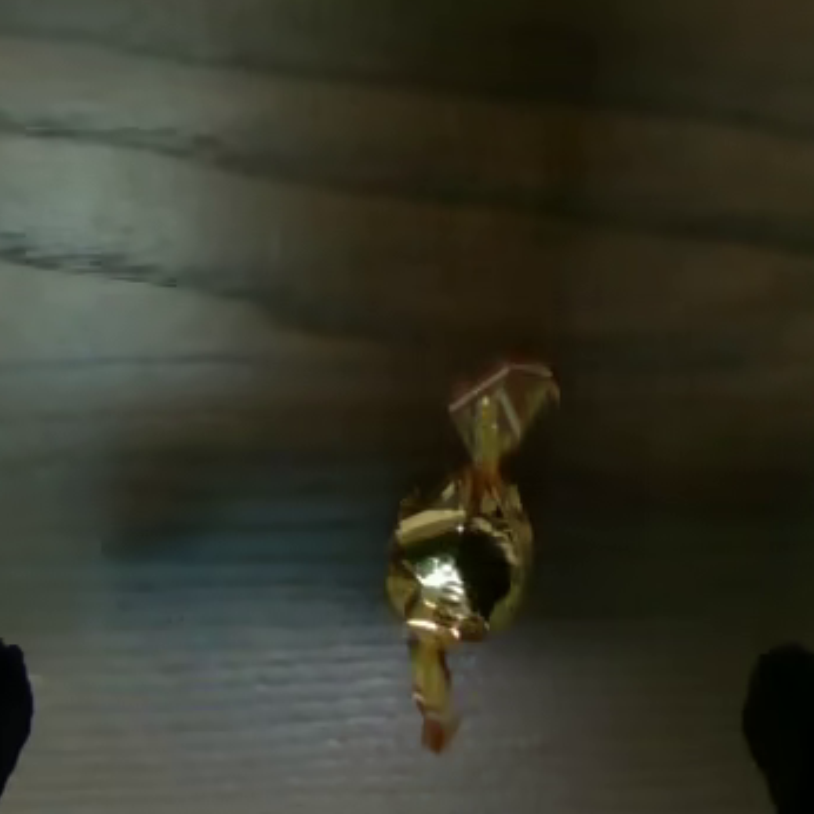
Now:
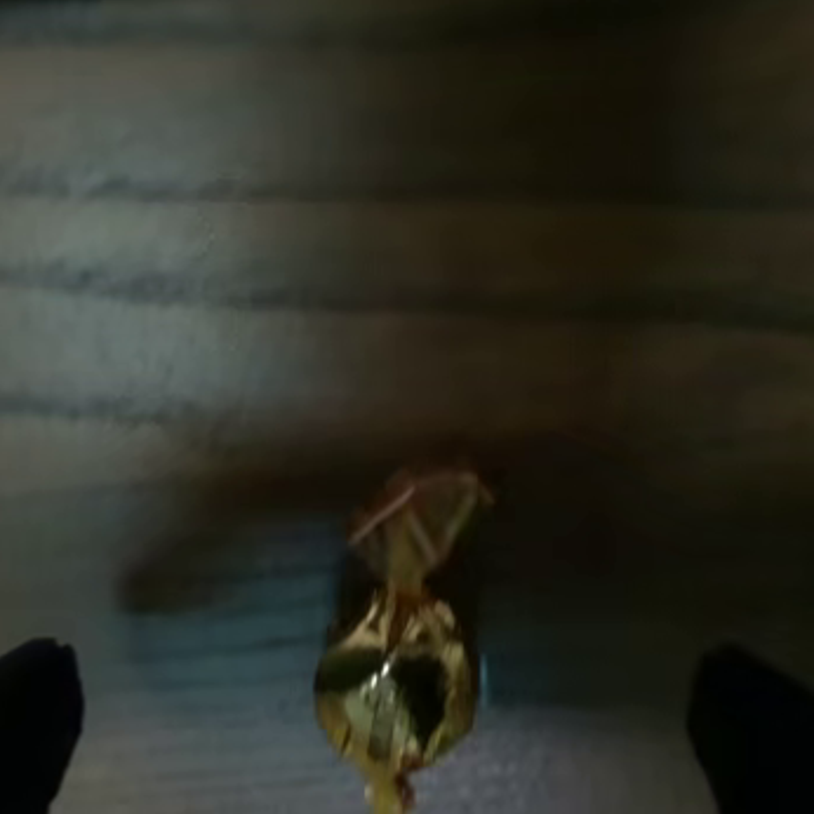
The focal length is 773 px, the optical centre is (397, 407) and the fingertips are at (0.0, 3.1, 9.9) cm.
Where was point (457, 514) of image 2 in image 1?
[533, 401]
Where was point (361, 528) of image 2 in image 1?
[456, 399]
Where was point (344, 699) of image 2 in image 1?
[414, 565]
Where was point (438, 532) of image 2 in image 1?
[520, 415]
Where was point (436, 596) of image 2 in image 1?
[506, 479]
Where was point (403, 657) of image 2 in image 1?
[479, 529]
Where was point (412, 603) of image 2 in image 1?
[487, 482]
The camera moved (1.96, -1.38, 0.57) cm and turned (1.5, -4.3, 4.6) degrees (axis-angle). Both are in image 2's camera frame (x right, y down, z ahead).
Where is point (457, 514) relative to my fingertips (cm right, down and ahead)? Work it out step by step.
Same point in image 1: (533, 401)
Lens distortion: small
With the camera's turn undone = (533, 401) rotated by (-1.5, 4.3, -4.6) degrees = (594, 408)
Parallax in x = 594 − 457 = 137 px
Pixels from centre = 594 − 397 = 197 px
Depth = (focal length × move right − pixels from centre × move ahead) ÷ parallax = (773 × 1.96 − 197 × 0.57) ÷ 137 = (1515.08 − 112.29) ÷ 137 = 1402.79 ÷ 137 = 10.2 cm
Right of the camera = (x − centre x) × depth ÷ focal length = (457 − 397) × 10.2 ÷ 773 = 0.8 cm
Down from the camera = (y − centre y) × depth ÷ focal length = (514 − 407) × 10.2 ÷ 773 = 1.4 cm
From the fingertips = (right, down, depth) − fingertips = (0.8, 1.4, 10.2) − (0.0, 3.1, 9.9) = (0.8, -1.7, 0.3) cm
Would closing now pinch that exact spot? maybe
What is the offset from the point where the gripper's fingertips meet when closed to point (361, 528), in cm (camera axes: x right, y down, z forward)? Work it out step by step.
Same point in image 1: (456, 399)
Lens distortion: small
With the camera's turn undone = (456, 399) rotated by (-1.5, 4.3, -4.6) degrees = (515, 412)
Parallax in x = 515 − 361 = 154 px
Pixels from centre = 515 − 397 = 118 px
Depth = (focal length × move right − pixels from centre × move ahead) ÷ parallax = (773 × 1.96 − 118 × 0.57) ÷ 154 = (1515.08 − 67.26) ÷ 154 = 1447.82 ÷ 154 = 9.4 cm
Right of the camera = (x − centre x) × depth ÷ focal length = (361 − 397) × 9.4 ÷ 773 = -0.4 cm
Down from the camera = (y − centre y) × depth ÷ focal length = (528 − 407) × 9.4 ÷ 773 = 1.5 cm
From the fingertips = (right, down, depth) − fingertips = (-0.4, 1.5, 9.4) − (0.0, 3.1, 9.9) = (-0.4, -1.6, -0.5) cm
Would closing now pinch that exact spot? maybe
